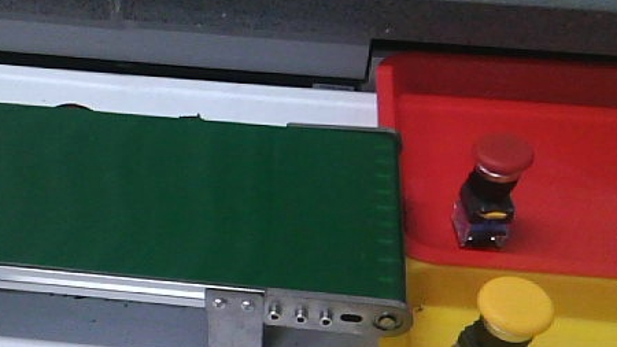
nearest pick (the red tray, the yellow button) - The yellow button
the yellow button width across - 3.5 cm
